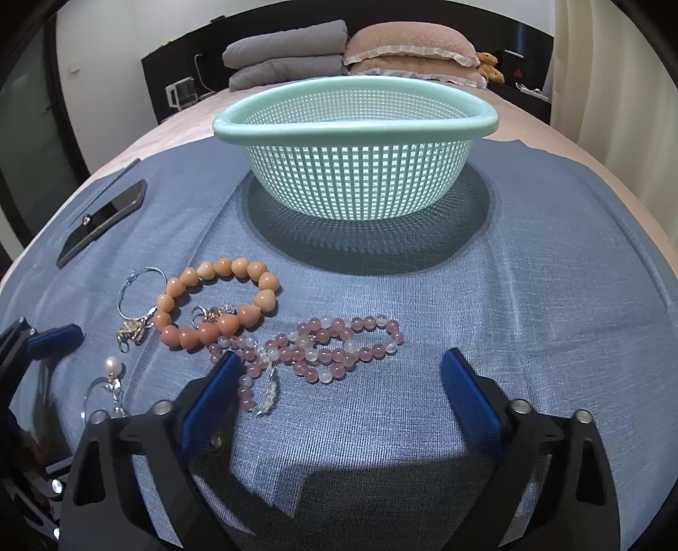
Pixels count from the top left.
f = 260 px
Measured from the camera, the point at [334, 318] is 0.127 m away.
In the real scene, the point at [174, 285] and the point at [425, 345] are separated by 0.144 m, point to point.
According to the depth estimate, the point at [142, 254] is 0.170 m from the camera.
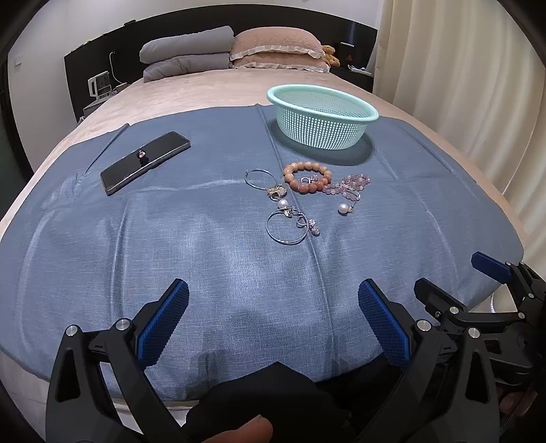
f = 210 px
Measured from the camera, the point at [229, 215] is 0.224 m away.
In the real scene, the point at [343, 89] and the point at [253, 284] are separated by 0.958 m, point to point.
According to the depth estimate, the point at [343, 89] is 0.781 m from the camera.
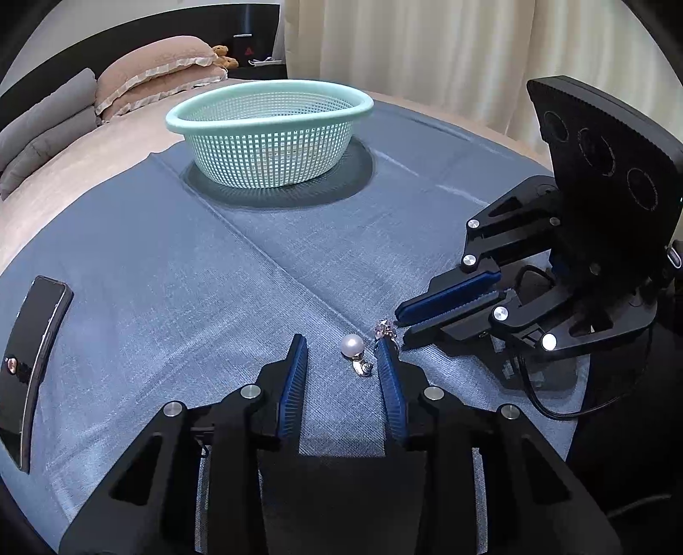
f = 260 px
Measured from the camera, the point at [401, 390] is 0.081 m away.
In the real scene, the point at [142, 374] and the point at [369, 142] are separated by 0.341 m, point to point.
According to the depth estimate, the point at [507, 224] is 0.129 m from the camera.
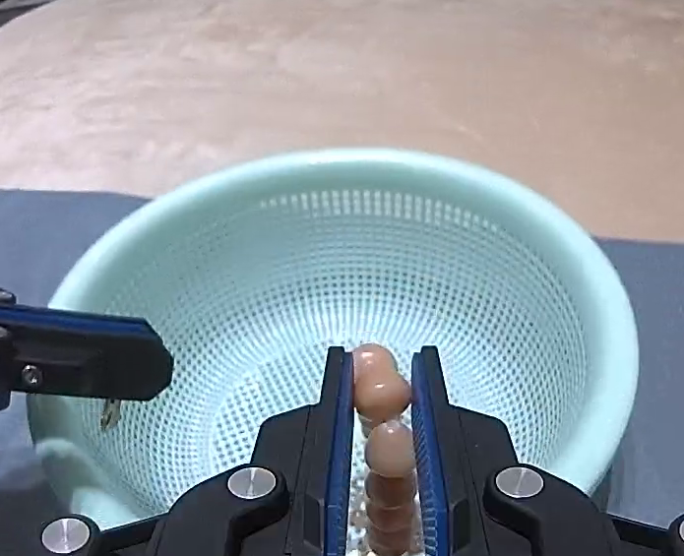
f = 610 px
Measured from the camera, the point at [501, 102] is 0.490 m away.
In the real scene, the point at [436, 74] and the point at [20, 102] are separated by 0.464 m, point to point.
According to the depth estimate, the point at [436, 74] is 0.551 m from the camera.
